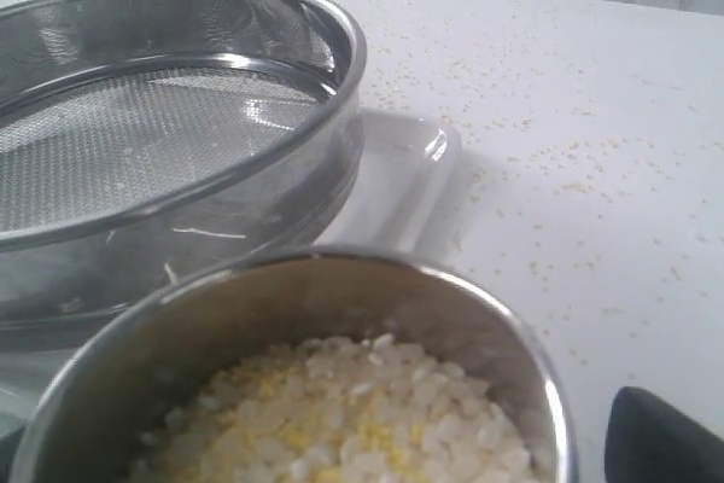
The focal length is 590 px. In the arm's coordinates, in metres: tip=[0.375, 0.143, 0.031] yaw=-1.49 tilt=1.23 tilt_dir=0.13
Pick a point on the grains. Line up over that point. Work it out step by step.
Grains: at (349, 459)
Spot straight below the gripper: (381, 422)
Error right in the picture ≈ -0.003 m
Error up in the picture ≈ -0.022 m
Picture right, in the arm's axes = (cos(yaw), sin(yaw)) = (cos(-1.49), sin(-1.49)) = (0.081, -0.997)
Picture up, in the arm's axes = (-sin(yaw), cos(yaw)) = (0.997, 0.081)
Move = error right · picture right + error up · picture up = -0.003 · (0.081, -0.997) + (-0.022) · (0.997, 0.081) = (-0.022, 0.001) m
Target = tip + move = (0.375, 0.143) + (-0.022, 0.001) = (0.353, 0.144) m
Length of the move = √((-0.022)² + 0.001²) = 0.022 m
Lined up to begin with (within 0.02 m)? 0.022 ≥ 0.02, so no
